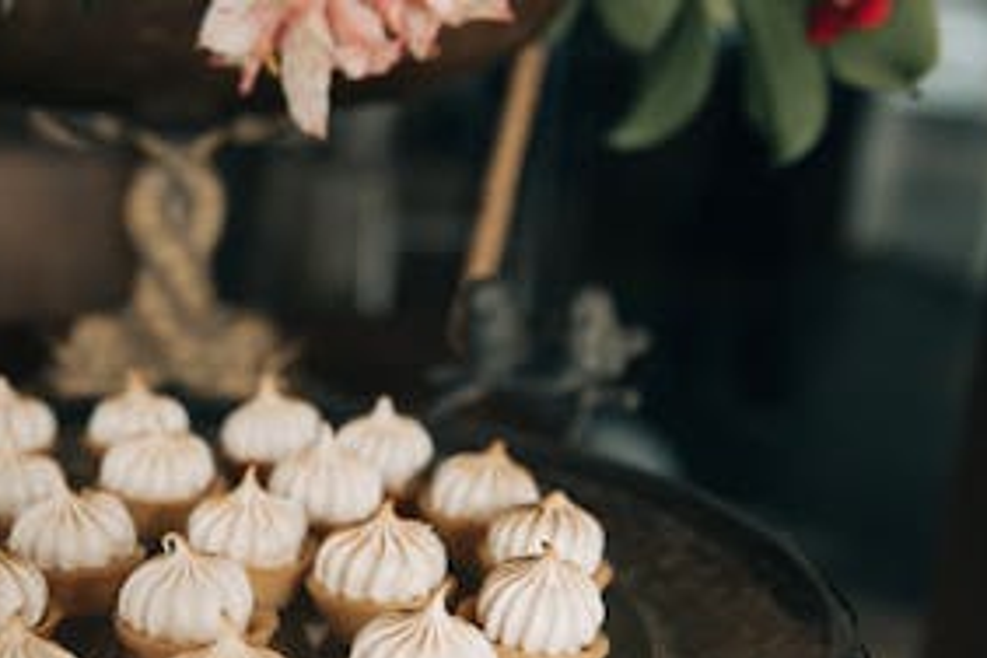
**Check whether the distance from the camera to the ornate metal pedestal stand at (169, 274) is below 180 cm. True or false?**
True.

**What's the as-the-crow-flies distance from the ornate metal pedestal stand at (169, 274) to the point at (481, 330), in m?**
About 0.175 m.

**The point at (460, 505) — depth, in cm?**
About 74.8 cm.

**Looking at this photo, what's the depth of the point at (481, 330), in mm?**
About 837 mm.

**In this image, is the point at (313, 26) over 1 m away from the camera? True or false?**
False.

